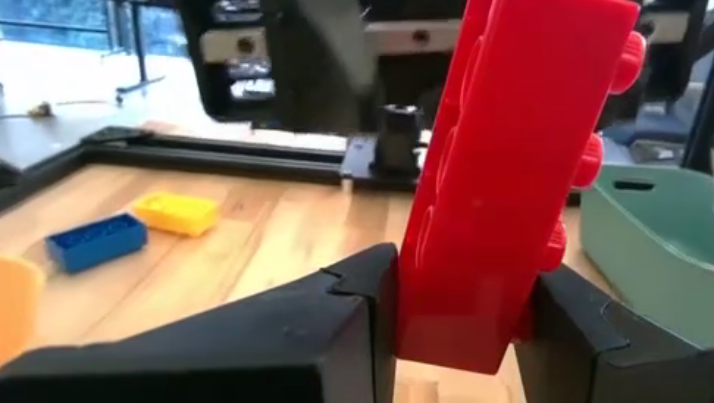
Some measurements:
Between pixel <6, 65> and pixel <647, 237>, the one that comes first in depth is pixel <647, 237>.
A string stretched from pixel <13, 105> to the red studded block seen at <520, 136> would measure 13.5 ft.
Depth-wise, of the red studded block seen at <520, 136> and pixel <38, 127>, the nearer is the red studded block seen at <520, 136>.
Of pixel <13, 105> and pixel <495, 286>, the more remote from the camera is pixel <13, 105>.
